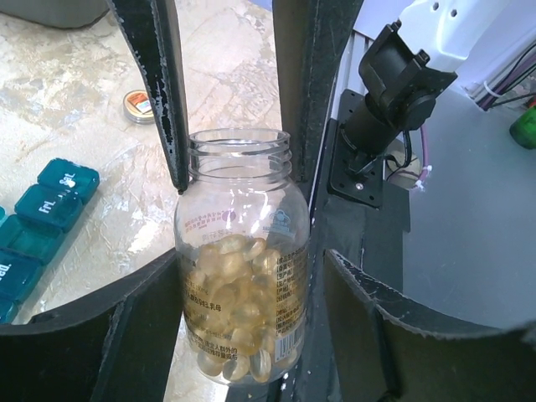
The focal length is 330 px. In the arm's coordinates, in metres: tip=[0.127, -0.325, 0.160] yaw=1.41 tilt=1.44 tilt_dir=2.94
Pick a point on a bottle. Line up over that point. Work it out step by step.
Bottle: at (243, 213)
Going straight down, the gripper lands at: (255, 257)
Gap right in the image: about -0.015 m
Gap up in the image: about -0.006 m, after correcting for the viewing angle (in raw pixels, the point is above the landing spot)
Image right, in the arm's axes = (cos(yaw), sin(yaw)) = (cos(1.41), sin(1.41)) = (0.160, 0.987)
Image up, in the arm's axes = (-sin(yaw), cos(yaw)) = (-0.987, 0.160)
Move = gap right * image right + gap up * image up = -0.015 * (0.160, 0.987) + (-0.006) * (-0.987, 0.160) = (0.004, -0.016) m
Target = tip + move = (0.127, -0.325) + (0.004, -0.016) = (0.131, -0.341) m
Distance to move = sqrt(0.004^2 + (-0.016)^2) = 0.016 m
Lined up before the move (within 0.02 m)? 0.016 < 0.02, so yes
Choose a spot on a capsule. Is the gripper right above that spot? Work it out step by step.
Capsule: at (261, 360)
Going straight down, the gripper lands at: (255, 257)
Gap right in the image: about 0.005 m
Gap up in the image: about -0.043 m
Image right, in the arm's axes = (cos(yaw), sin(yaw)) = (cos(1.41), sin(1.41)) = (0.160, 0.987)
Image up, in the arm's axes = (-sin(yaw), cos(yaw)) = (-0.987, 0.160)
Move = gap right * image right + gap up * image up = 0.005 * (0.160, 0.987) + (-0.043) * (-0.987, 0.160) = (0.043, -0.002) m
Target = tip + move = (0.127, -0.325) + (0.043, -0.002) = (0.170, -0.327) m
Distance to move = sqrt(0.043^2 + (-0.002)^2) = 0.043 m
Lined up (within 0.02 m)? 0.043 >= 0.02, so no
